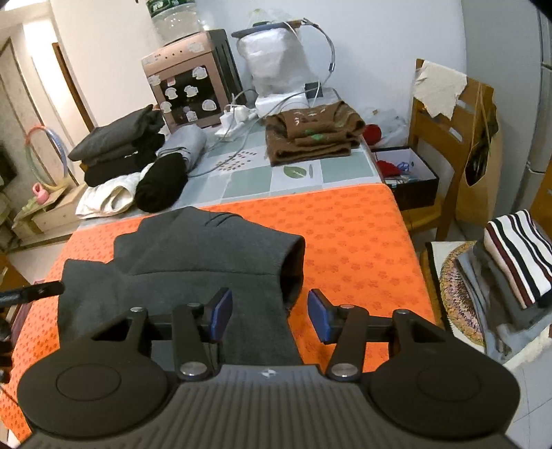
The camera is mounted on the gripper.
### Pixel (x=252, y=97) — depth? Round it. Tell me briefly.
Roughly 36 inches.

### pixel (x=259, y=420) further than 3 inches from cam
No.

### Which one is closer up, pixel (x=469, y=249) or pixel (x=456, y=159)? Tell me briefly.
The closer one is pixel (x=469, y=249).

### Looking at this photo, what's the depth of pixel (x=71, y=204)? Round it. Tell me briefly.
It's 84 inches away.

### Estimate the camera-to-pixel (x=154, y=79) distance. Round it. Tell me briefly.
Maybe 29 inches.

